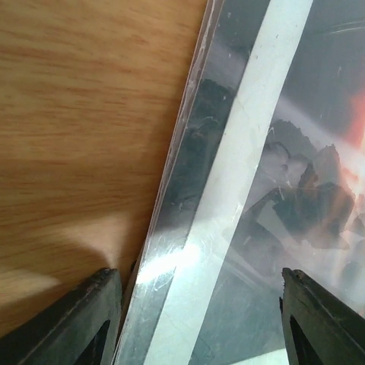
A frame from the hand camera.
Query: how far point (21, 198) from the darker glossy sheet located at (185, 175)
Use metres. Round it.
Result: 0.05 metres
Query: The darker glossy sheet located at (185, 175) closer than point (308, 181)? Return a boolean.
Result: true
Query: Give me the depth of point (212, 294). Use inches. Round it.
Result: 5 inches
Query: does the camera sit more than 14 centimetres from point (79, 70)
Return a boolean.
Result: false
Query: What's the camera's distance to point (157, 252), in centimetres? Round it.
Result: 10 centimetres
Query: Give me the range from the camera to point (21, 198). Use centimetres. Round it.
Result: 8 centimetres
